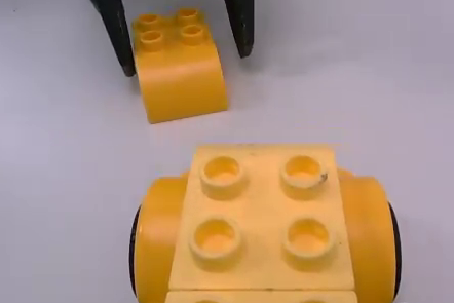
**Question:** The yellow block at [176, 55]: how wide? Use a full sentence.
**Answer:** The physical width of the yellow block at [176, 55] comes out to 0.031 m.

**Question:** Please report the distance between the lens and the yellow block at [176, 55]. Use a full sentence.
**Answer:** From the lens, the yellow block at [176, 55] is about 0.155 m away.

